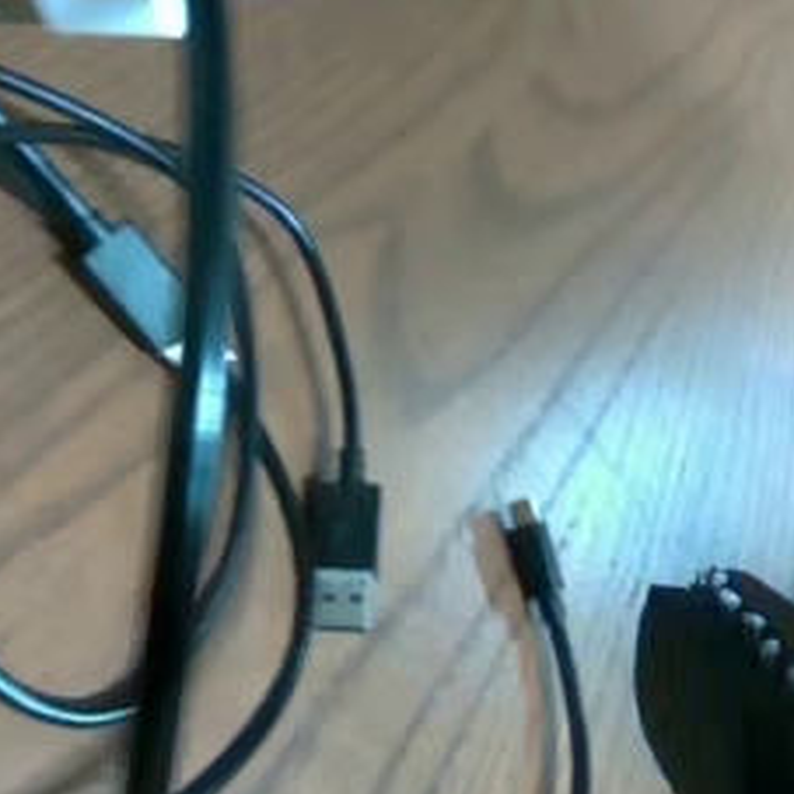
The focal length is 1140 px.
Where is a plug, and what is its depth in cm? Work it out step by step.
Location: (344, 498)
Endpoints: (342, 470), (342, 631)
Span in pixels = 631 - 470 = 161 px
Actual span ~ 3.6 cm
Depth = focal length * actual span / span in pixels = 1140 * 3.6 / 161 = 25.5 cm
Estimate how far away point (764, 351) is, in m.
0.451
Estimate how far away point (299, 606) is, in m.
0.245
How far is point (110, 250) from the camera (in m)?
0.245
